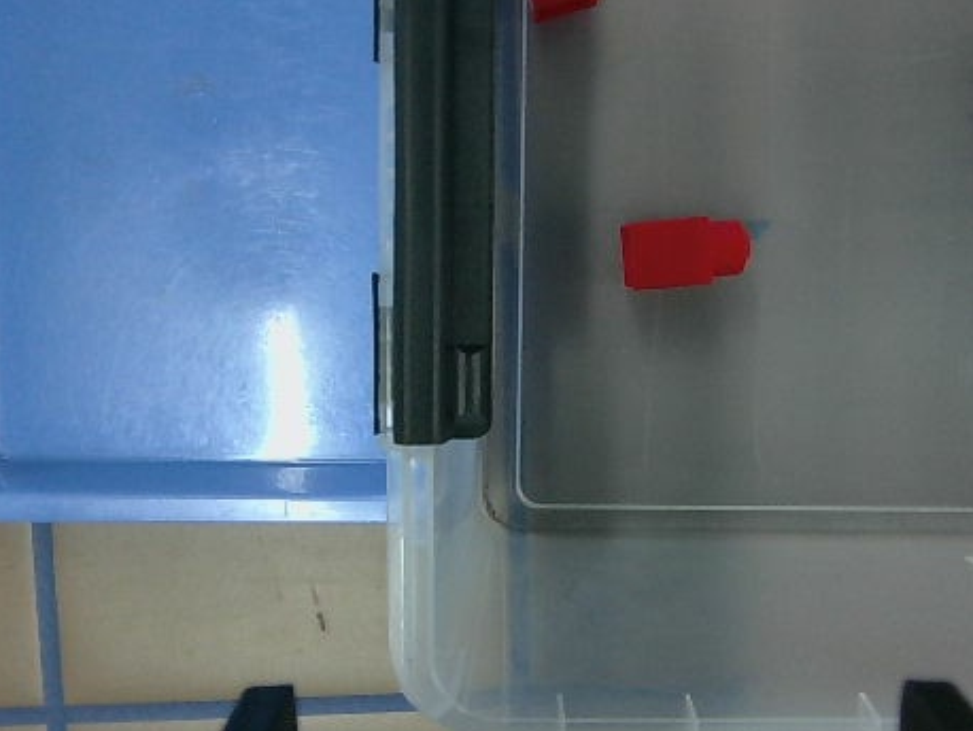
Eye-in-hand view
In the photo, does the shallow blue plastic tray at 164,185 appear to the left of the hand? Yes.
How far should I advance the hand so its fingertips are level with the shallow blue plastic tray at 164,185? 0.329 meters.
